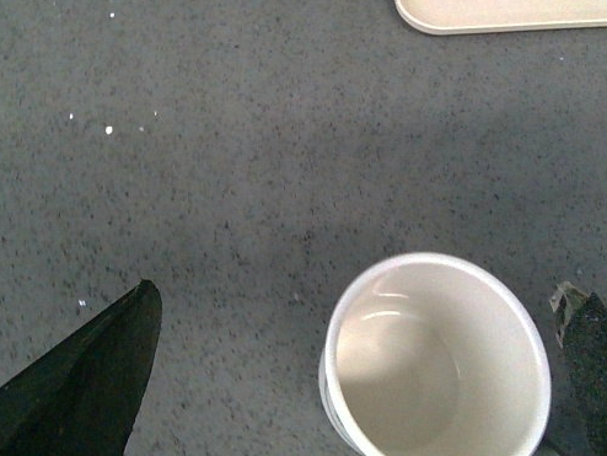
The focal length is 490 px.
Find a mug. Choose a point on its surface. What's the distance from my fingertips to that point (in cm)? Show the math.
Where the fingertips would meet: at (353, 301), depth: about 10.2 cm
Mug: at (435, 377), depth: about 26.6 cm
Ahead = object depth - fingertip depth = 26.6 - 10.2 = 16.4 cm
Right of the fingertips: about 5.9 cm
Down from the fingertips: about 7.7 cm
Total distance = sqrt(ahead^2 + right^2 + down^2) = sqrt(16.4^2 + 5.9^2 + 7.7^2) = 19.1 cm
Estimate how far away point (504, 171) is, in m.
0.333
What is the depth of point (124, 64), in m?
0.350
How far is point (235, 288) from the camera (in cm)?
28.4
